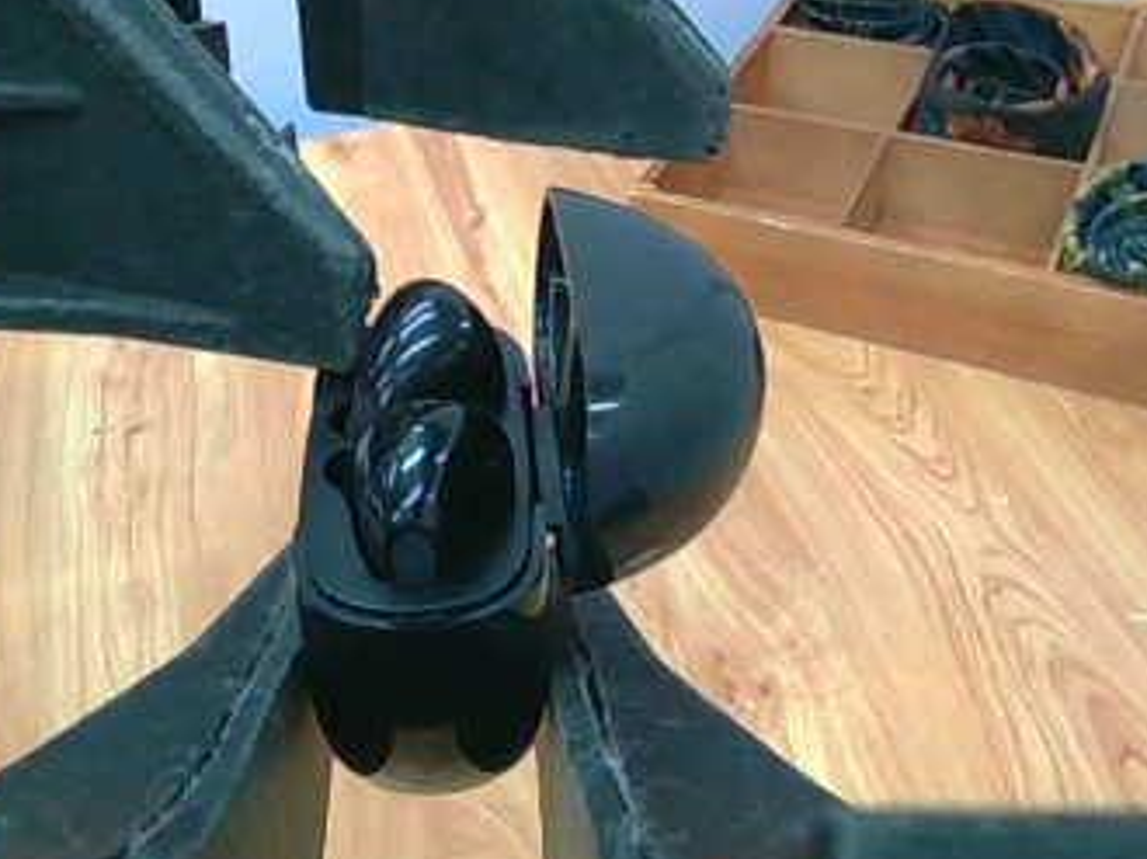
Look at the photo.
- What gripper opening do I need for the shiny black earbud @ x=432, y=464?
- That'd be about 0.013 metres.
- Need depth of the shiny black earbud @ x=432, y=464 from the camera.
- Close to 0.104 metres.
